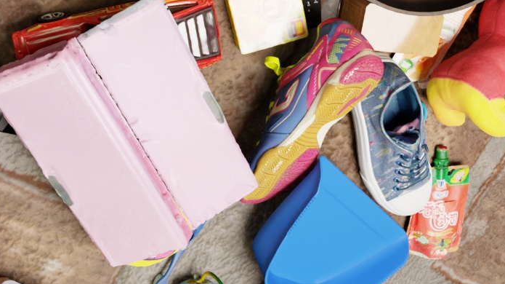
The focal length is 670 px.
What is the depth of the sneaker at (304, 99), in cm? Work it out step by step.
Edge pixels: (371, 45), (242, 202)
True size parallel to the image plane ≈ 22.0 cm
Size in pixels = √((371 - 242)² + (202 - 45)²) = 203 px
Depth = focal length · true size / size in pixels = 670 · 22.0 / 203 = 72.6 cm
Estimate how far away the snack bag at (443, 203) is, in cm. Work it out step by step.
Edge pixels: (446, 146), (412, 254)
True size parallel to the image plane ≈ 15.2 cm
Size in pixels = √((446 - 412)² + (254 - 146)²) = 113 px
Depth = focal length · true size / size in pixels = 670 · 15.2 / 113 = 90.1 cm
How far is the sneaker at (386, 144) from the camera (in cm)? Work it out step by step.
Edge pixels: (384, 54), (396, 215)
True size parallel to the image plane ≈ 18.9 cm
Size in pixels = √((396 - 384)² + (215 - 54)²) = 161 px
Depth = focal length · true size / size in pixels = 670 · 18.9 / 161 = 78.7 cm
